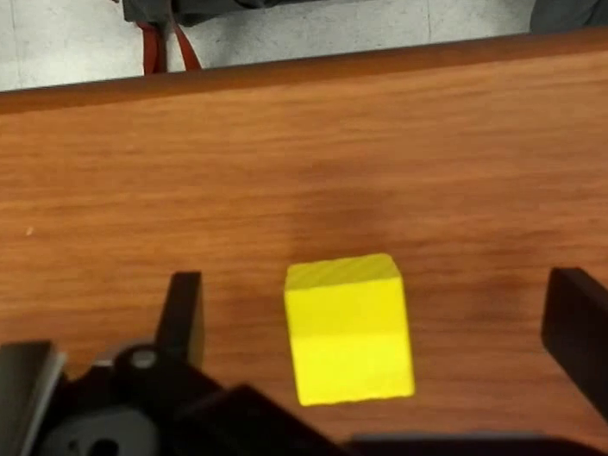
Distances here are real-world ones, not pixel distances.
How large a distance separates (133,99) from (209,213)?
0.04m

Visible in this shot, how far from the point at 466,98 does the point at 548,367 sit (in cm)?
8.0

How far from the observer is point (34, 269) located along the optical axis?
0.622 ft

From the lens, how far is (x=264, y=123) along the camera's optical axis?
180 millimetres

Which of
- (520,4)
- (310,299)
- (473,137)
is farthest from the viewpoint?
(520,4)

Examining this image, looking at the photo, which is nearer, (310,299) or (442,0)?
(310,299)

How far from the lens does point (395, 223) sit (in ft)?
0.60

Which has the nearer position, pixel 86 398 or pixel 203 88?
pixel 86 398

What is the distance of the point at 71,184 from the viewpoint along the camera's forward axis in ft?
0.61

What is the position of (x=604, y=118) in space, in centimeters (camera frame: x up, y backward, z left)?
(3.0, -17.5, -8.1)

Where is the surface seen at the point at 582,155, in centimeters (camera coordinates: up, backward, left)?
(2.0, -17.6, -7.6)

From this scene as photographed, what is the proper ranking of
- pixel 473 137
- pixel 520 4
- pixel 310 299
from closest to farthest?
pixel 310 299 < pixel 473 137 < pixel 520 4

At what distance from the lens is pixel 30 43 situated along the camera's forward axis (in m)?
0.91

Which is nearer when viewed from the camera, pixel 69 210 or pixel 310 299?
pixel 310 299

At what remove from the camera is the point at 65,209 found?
186mm

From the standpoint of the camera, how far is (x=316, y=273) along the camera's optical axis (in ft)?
0.56

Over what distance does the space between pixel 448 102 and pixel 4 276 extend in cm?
14.2

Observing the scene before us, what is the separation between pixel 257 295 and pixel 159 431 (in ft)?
0.29

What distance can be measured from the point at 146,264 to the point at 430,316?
3.35 inches

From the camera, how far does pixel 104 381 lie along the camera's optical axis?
0.364ft

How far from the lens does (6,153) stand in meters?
0.18

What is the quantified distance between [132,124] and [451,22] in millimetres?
791

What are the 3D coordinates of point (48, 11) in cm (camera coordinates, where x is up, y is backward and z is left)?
(31.6, -90.1, 37.2)
